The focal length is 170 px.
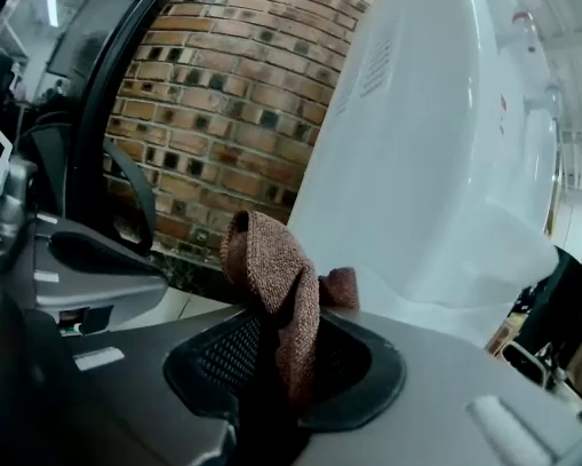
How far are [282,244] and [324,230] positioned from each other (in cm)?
8.2

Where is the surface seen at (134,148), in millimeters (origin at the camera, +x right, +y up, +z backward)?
(-444, 231, -350)

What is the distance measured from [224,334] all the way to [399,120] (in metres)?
0.159

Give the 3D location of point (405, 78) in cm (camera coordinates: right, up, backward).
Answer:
(8.9, 11.5, -8.8)

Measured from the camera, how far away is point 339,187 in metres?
0.164

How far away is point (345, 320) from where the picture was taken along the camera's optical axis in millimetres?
76

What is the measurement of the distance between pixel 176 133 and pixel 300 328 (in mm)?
517

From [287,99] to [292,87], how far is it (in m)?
0.036

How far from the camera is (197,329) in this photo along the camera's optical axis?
0.212 ft

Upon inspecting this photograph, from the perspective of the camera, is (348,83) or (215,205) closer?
(348,83)

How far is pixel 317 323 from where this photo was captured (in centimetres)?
7.8

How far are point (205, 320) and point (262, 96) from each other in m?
0.485

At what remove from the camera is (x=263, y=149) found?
16.11 inches

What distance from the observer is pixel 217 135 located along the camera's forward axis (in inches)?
15.00

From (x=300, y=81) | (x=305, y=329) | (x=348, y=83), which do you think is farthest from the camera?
(x=300, y=81)

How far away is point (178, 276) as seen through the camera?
473 mm

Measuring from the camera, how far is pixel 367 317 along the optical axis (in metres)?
0.079

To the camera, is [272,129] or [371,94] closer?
[371,94]

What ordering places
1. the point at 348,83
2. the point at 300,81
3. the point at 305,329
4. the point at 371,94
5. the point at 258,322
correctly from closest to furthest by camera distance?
the point at 305,329 < the point at 258,322 < the point at 371,94 < the point at 348,83 < the point at 300,81

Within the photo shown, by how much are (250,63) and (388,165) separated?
0.484 m

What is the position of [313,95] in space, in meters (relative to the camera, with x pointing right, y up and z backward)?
(0.063, 0.362, -0.376)

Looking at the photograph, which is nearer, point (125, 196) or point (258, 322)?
point (258, 322)

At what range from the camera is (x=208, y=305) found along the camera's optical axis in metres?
0.487
